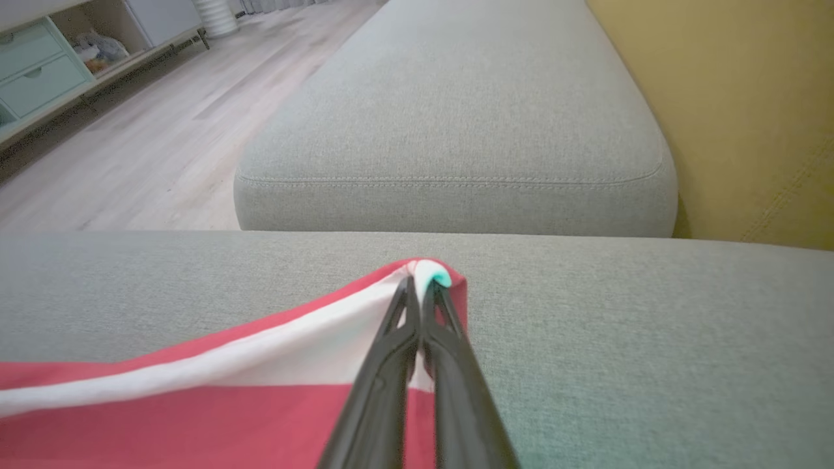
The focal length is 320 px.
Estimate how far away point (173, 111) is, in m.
1.573
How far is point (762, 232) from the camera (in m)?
0.295
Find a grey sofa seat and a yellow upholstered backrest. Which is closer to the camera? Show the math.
Grey sofa seat: at (470, 113), depth ≈ 37.7 cm
Yellow upholstered backrest: at (728, 59), depth ≈ 31.2 cm
Compare the depths: 31.2 < 37.7
Answer: yellow upholstered backrest
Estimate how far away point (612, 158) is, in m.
0.322
